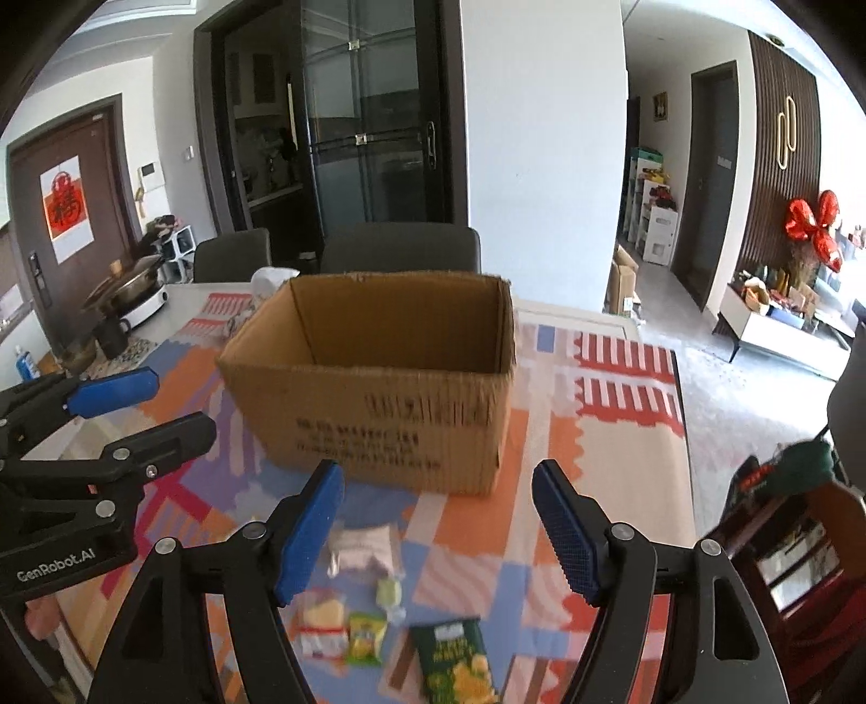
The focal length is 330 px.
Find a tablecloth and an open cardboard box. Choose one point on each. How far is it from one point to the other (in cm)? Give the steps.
Tablecloth: pixel (622, 449), depth: about 31.8 cm
Open cardboard box: pixel (378, 401), depth: about 21.7 cm
Offset in the image plane: about 24.8 cm
Depth offset = 31.8 - 21.7 = 10.1 cm
Total distance = sqrt(offset in the image plane^2 + depth offset^2) = sqrt(24.8^2 + 10.1^2) = 26.8 cm
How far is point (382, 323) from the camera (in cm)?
35.0
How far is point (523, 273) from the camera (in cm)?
131.9
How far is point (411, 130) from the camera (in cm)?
113.8
